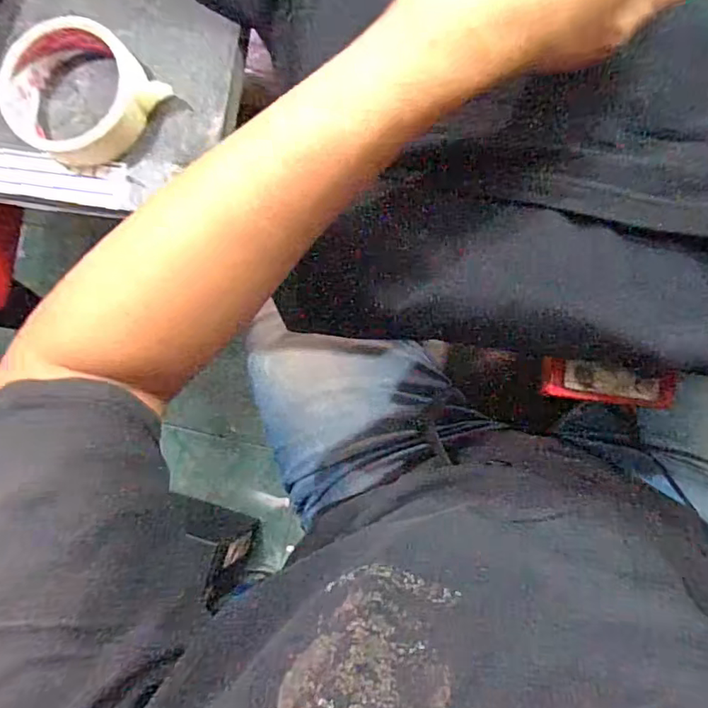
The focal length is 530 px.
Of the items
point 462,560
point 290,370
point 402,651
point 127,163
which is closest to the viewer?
point 402,651

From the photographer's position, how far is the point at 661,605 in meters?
0.28

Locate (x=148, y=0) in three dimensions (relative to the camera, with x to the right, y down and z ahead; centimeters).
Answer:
(-13.8, -24.4, 39.3)

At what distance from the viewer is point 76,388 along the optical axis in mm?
254

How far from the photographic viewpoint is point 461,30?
0.766ft

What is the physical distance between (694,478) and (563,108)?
0.36m

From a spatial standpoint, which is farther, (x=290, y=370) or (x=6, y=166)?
(x=290, y=370)

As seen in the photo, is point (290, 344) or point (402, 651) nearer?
point (402, 651)

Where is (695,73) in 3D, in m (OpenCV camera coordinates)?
(0.209, -0.170, 0.307)

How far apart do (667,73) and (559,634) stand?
327 mm

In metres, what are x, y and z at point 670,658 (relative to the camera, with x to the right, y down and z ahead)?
(0.158, 0.151, 0.243)

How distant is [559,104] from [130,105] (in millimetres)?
273

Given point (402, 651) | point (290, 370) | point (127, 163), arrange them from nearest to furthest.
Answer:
1. point (402, 651)
2. point (127, 163)
3. point (290, 370)

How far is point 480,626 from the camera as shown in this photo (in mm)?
243

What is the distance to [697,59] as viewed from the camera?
0.31 metres

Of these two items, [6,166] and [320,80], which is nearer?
[320,80]

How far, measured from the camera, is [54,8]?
40.8 cm

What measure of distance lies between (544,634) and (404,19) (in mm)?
296

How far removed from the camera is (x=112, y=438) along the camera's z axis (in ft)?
0.81

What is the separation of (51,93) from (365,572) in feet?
1.28

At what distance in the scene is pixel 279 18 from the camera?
37.5 cm

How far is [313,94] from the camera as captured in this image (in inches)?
9.64
